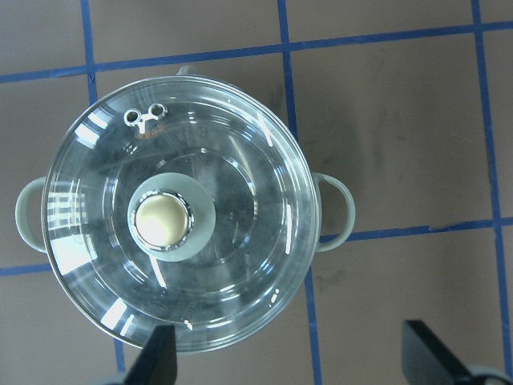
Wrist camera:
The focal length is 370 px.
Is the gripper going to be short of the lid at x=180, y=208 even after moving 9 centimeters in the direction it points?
yes

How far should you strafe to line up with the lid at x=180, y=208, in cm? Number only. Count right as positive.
-6.8

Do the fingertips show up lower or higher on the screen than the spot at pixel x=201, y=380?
higher

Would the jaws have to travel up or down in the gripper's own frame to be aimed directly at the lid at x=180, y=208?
up

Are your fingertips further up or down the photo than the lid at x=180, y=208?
down

